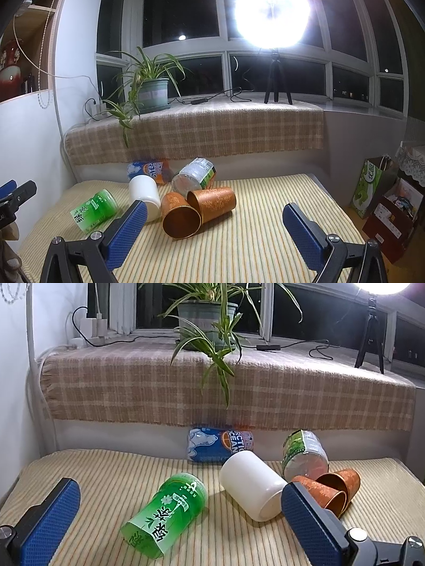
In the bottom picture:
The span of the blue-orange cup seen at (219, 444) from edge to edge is 65 mm.
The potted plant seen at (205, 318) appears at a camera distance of 521 mm.
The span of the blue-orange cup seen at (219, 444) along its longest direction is 123 mm.
